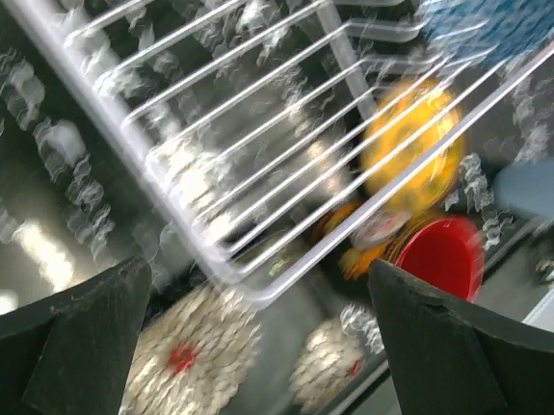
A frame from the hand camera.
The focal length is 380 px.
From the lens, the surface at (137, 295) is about 13.1 centimetres away.
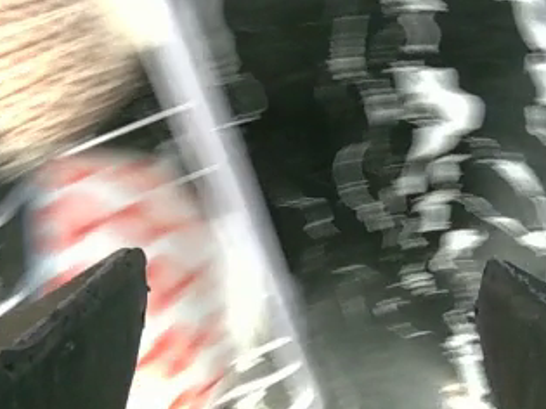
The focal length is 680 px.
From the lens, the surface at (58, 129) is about 33.1 centimetres away.
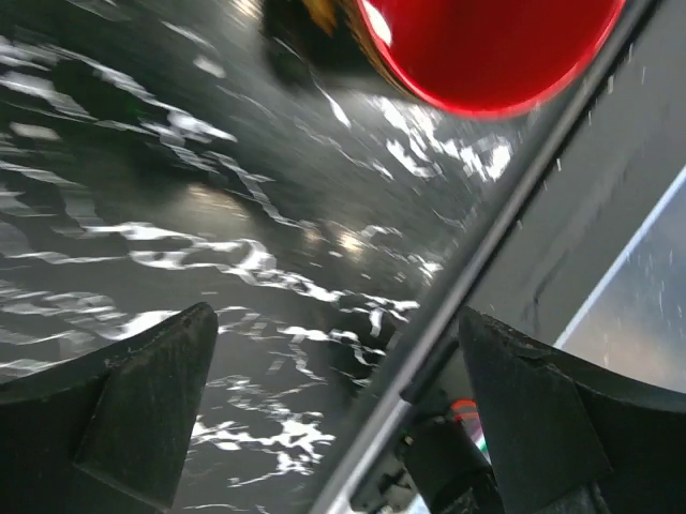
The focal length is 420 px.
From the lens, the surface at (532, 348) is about 10.3 centimetres away.
